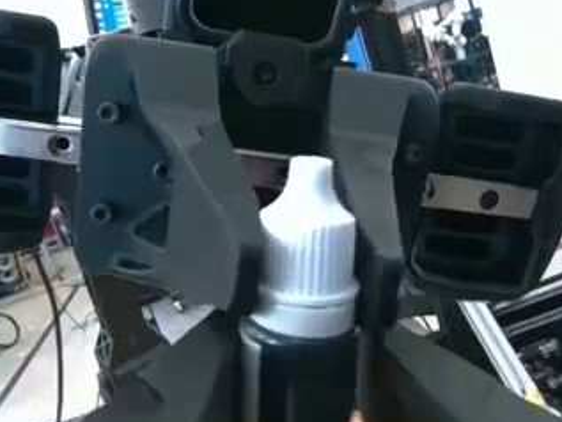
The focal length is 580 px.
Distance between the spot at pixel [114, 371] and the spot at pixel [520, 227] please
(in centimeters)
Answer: I'd say 48.0cm.
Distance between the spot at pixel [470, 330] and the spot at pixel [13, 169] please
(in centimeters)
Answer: I'd say 57.1cm.
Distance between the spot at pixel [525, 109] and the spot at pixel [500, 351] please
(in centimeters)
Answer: I'd say 48.5cm.
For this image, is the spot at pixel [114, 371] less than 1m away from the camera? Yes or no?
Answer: yes
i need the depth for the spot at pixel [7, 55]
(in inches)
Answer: I'd estimate 5.7in.
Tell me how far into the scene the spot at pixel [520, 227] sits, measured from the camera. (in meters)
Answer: It's about 0.177m away.
